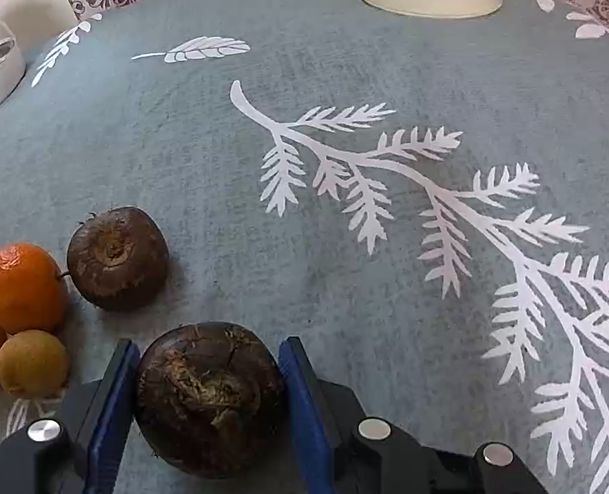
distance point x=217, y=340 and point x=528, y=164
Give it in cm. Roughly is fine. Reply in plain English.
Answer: Best guess: 15 cm.
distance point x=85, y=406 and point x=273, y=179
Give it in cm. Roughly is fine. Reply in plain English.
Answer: Best guess: 13 cm.
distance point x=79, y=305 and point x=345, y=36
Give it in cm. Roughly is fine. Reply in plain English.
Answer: Best guess: 23 cm.
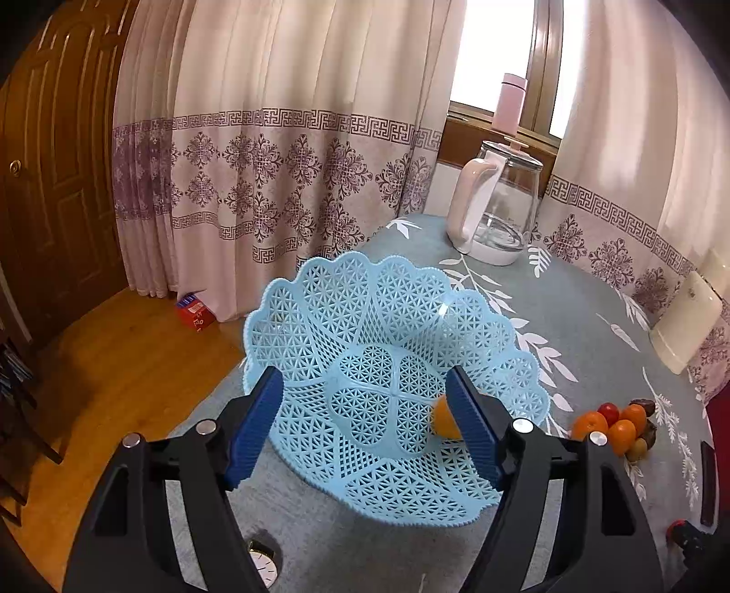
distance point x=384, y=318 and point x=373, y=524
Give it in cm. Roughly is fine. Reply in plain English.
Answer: Best guess: 17 cm.
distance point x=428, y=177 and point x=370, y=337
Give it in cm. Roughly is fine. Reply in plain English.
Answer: Best guess: 51 cm.
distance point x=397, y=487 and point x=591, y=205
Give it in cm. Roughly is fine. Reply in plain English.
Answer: Best guess: 69 cm.
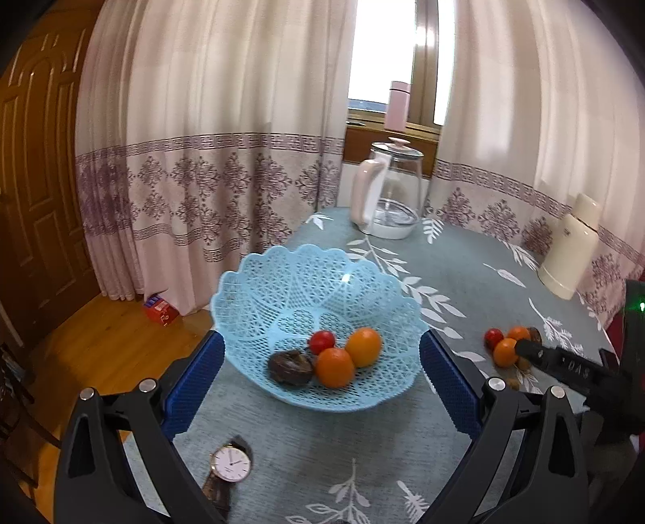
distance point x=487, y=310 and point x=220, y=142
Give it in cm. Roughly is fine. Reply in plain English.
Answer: Best guess: 82 cm.
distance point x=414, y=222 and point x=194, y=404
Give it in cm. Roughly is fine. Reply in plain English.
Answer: Best guess: 54 cm.
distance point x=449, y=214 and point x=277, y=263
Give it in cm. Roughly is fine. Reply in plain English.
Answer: Best guess: 56 cm.
